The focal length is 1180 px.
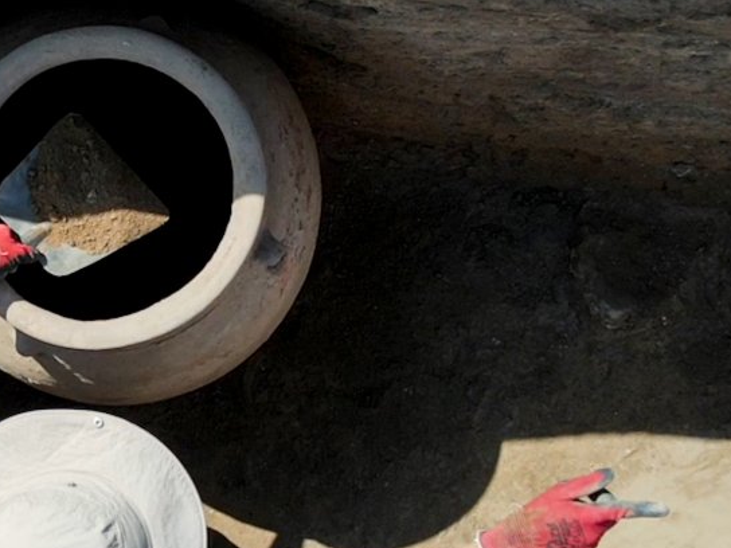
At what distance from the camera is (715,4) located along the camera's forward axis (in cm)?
205

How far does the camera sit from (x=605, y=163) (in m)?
2.82

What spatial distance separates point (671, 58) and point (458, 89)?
0.48 m

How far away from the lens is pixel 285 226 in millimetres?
2277

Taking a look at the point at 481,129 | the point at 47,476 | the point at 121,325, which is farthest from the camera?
the point at 481,129

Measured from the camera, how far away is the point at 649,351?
9.34 feet

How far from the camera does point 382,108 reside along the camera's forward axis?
270 centimetres

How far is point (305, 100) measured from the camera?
2688 millimetres

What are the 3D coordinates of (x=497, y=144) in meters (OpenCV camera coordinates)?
(0.32, -0.31, 2.81)

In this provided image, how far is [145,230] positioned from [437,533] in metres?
0.98

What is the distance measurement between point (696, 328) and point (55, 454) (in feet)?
5.33

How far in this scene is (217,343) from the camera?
228 cm

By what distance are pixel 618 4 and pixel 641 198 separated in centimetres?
90

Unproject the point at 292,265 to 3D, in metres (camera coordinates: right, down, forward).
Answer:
(-0.14, -0.02, 2.32)

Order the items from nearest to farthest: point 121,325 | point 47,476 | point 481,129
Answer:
point 47,476
point 121,325
point 481,129

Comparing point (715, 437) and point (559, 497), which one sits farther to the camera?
point (715, 437)

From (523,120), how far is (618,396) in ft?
2.33

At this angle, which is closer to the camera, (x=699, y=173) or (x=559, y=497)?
(x=559, y=497)

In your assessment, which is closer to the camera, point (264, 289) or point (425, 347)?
point (264, 289)

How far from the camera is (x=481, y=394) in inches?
112

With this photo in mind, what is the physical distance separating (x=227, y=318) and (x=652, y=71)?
971mm

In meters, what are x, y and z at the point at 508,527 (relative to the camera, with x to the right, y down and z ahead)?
(0.23, 0.41, 1.88)

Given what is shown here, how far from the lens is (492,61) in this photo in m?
2.39
